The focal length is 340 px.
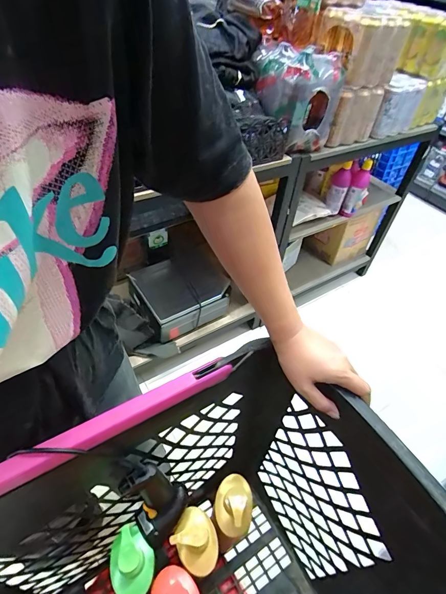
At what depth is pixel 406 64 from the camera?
1.123m

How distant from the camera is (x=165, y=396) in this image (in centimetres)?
43.2

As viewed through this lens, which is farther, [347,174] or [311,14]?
[347,174]

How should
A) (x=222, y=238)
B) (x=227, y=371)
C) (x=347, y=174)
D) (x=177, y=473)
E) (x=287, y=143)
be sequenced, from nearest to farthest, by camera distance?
1. (x=222, y=238)
2. (x=227, y=371)
3. (x=177, y=473)
4. (x=287, y=143)
5. (x=347, y=174)

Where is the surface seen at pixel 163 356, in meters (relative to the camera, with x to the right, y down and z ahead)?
(-0.231, 0.229, 1.309)

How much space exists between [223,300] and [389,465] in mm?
1019

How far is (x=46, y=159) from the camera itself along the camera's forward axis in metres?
0.245

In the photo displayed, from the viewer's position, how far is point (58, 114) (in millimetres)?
235

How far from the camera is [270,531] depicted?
690 mm

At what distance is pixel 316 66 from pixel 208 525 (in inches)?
40.85

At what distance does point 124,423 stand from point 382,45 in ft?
3.615

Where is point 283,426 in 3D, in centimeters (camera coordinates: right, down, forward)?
(10.1, 21.9, 56.9)

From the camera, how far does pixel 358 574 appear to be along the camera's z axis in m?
0.497

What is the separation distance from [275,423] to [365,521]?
0.599ft

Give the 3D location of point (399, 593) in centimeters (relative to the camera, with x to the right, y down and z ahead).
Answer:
(21.8, 36.6, 41.7)

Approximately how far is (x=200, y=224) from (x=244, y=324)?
3.936ft

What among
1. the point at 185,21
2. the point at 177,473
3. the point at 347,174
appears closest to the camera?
the point at 185,21

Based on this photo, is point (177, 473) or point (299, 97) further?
point (299, 97)

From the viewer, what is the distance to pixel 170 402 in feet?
1.447

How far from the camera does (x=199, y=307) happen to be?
4.261ft

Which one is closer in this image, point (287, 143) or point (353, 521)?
point (353, 521)

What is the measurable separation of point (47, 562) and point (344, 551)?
444 mm

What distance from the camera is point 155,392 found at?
42.6cm
